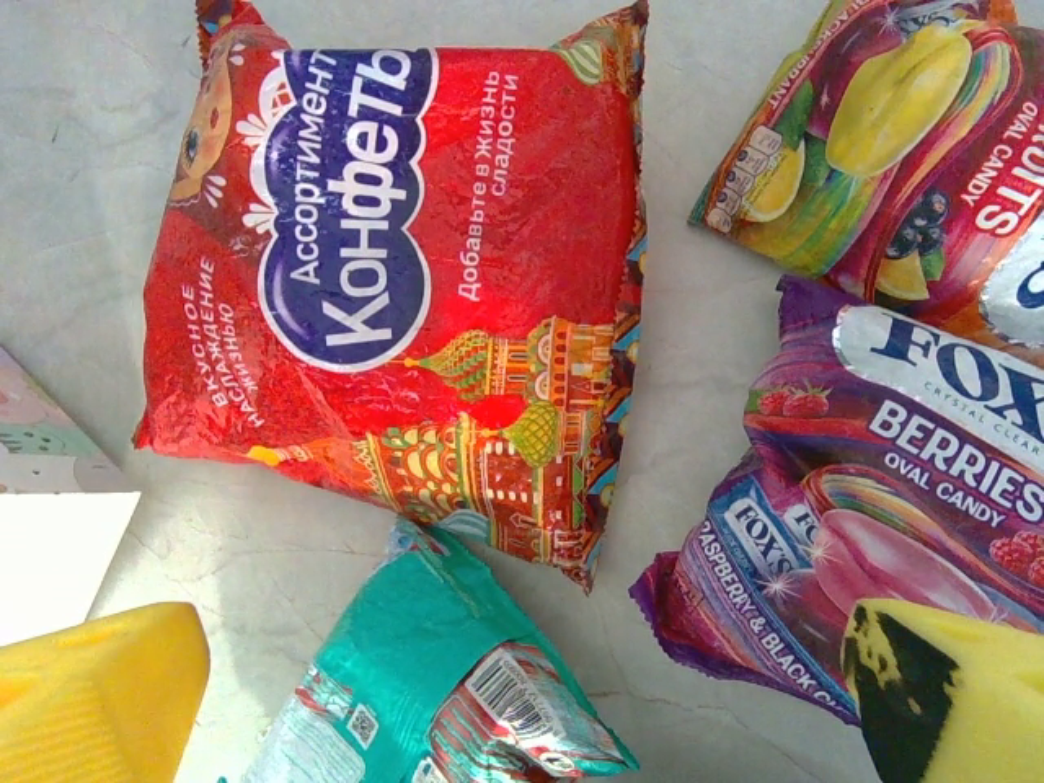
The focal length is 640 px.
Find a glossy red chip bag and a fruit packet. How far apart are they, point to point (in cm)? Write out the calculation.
Glossy red chip bag: pixel (393, 289), depth ≈ 22.7 cm
Fruit packet: pixel (889, 477), depth ≈ 19.0 cm
Difference in the image plane ≈ 16.7 cm
Depth difference = 22.7 - 19.0 = 3.7 cm
Distance = sqrt(difference in the image plane^2 + depth difference^2) = sqrt(16.7^2 + 3.7^2) = 17.1 cm
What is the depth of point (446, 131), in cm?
21.8
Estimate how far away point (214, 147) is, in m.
0.220
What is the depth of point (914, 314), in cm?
22.3
